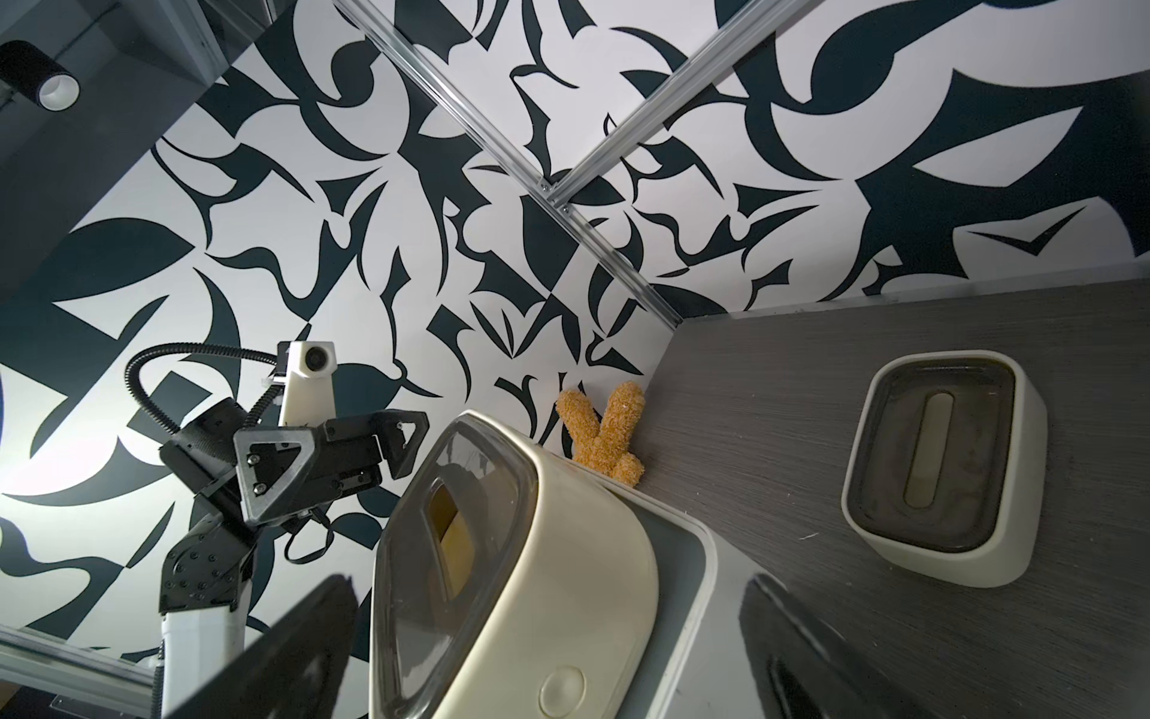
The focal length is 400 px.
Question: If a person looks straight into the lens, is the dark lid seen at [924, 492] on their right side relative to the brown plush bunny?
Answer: no

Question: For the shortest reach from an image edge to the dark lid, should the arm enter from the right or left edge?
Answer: right

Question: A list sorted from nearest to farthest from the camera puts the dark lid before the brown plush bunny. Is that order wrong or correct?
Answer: correct

